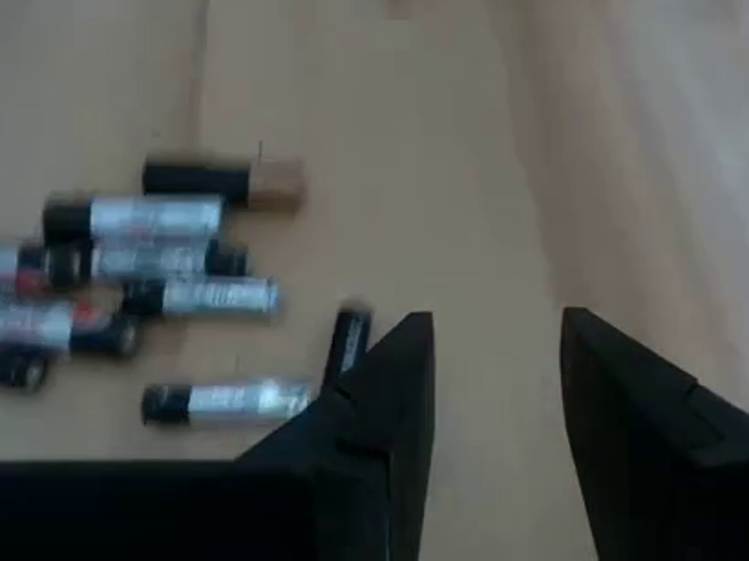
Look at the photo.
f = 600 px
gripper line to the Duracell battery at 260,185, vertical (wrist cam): 0.6 centimetres up
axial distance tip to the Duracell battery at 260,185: 8.0 centimetres
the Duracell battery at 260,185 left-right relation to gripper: Left
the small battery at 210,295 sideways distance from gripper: 7.2 centimetres left
